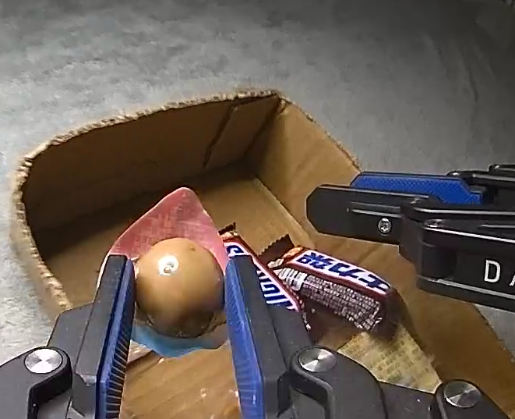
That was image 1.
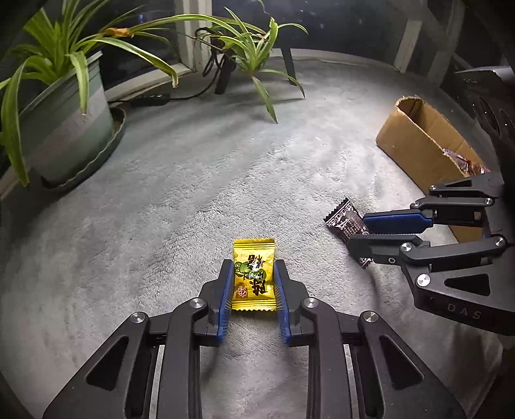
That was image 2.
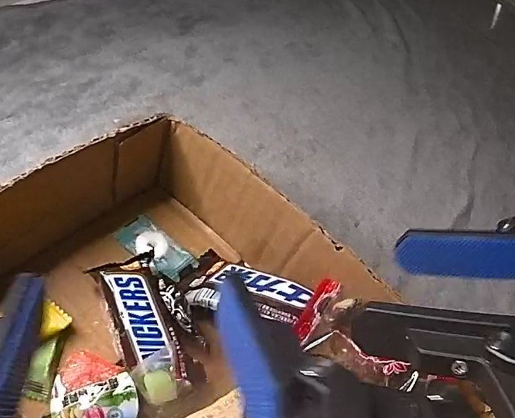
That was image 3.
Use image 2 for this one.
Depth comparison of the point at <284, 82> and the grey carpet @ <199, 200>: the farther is the point at <284, 82>.
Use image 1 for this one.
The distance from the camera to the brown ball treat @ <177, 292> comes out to 12 centimeters.
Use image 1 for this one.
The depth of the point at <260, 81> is 39 centimeters.
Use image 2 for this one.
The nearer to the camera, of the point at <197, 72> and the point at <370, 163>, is the point at <370, 163>.
